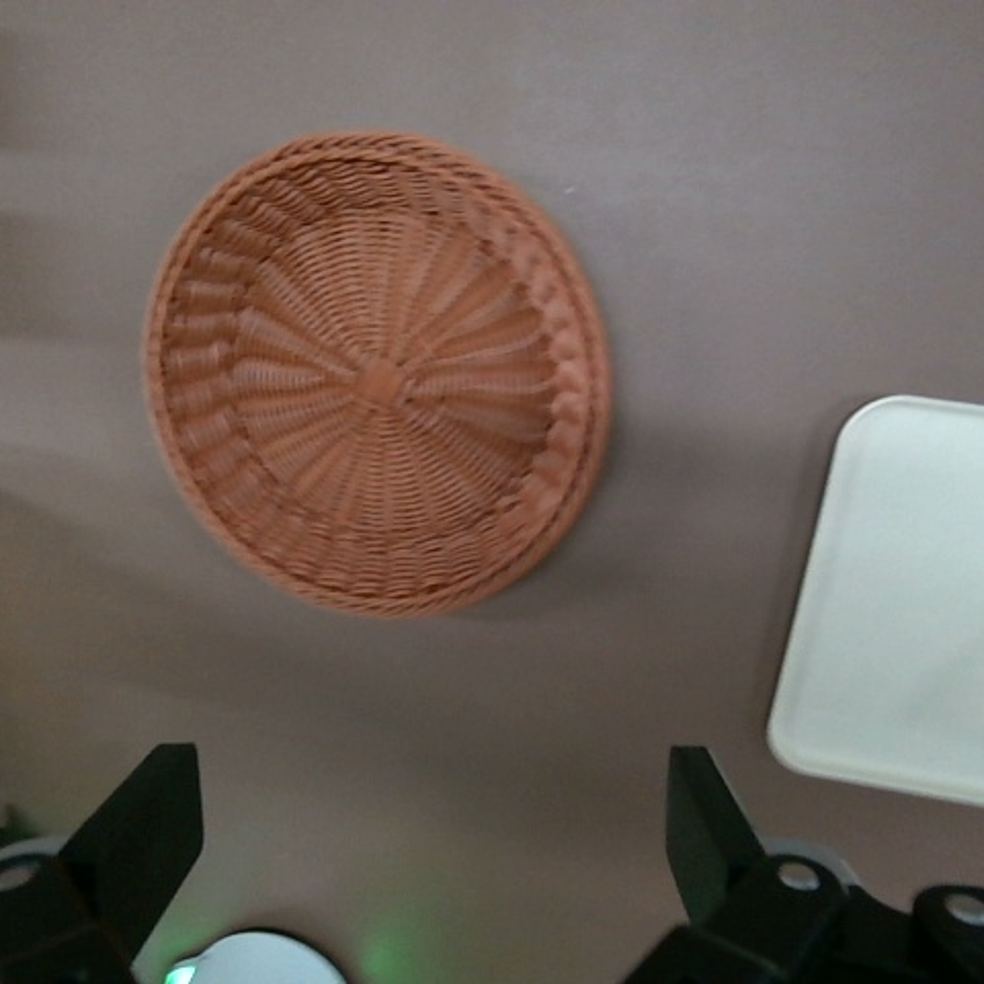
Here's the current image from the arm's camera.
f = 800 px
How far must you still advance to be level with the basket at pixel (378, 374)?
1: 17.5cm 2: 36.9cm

2: 36.9cm

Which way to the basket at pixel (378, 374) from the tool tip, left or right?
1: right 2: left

2: left

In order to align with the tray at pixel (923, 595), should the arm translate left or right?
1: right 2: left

1: right

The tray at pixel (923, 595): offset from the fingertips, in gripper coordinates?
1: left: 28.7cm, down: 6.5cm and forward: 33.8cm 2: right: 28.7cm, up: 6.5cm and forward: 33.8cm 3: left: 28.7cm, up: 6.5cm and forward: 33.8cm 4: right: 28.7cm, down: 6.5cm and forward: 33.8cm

4: right: 28.7cm, down: 6.5cm and forward: 33.8cm

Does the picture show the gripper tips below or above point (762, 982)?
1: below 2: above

2: above

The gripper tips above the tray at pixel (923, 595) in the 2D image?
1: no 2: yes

1: no

